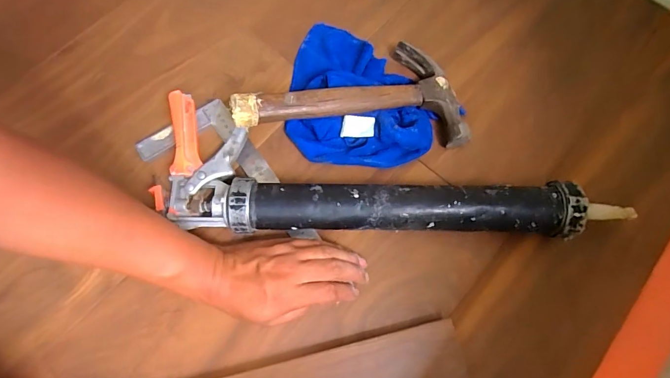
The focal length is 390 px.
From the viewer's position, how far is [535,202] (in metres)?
0.415

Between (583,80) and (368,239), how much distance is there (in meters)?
0.363

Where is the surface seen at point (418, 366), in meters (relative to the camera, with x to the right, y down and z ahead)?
(0.085, 0.182, 0.396)

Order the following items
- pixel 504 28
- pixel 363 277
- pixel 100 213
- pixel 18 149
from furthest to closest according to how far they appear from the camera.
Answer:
1. pixel 504 28
2. pixel 363 277
3. pixel 100 213
4. pixel 18 149

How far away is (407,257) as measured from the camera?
451 mm

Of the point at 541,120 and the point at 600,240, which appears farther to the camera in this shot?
the point at 541,120

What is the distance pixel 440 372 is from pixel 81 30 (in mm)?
641

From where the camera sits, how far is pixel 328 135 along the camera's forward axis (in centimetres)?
47.4

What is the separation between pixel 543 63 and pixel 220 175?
44.8cm

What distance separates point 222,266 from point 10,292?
25.0cm

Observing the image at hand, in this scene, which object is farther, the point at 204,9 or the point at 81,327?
the point at 204,9

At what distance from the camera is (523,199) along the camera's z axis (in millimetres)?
415

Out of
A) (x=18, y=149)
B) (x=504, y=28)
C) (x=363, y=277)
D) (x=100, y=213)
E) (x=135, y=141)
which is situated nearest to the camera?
(x=18, y=149)

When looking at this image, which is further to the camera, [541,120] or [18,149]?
[541,120]

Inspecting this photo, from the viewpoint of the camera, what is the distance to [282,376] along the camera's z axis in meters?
0.390

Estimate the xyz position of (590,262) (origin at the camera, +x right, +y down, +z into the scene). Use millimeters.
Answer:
(293, 85, 446)

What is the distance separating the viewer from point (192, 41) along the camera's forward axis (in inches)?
21.28

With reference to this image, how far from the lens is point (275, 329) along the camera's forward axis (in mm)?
426

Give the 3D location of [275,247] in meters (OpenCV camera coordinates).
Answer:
(-0.063, 0.062, 0.407)

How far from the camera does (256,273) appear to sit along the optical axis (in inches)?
15.27

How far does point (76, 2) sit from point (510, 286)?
2.273 feet

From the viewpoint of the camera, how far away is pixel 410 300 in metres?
0.436

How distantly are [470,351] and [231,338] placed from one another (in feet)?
0.852
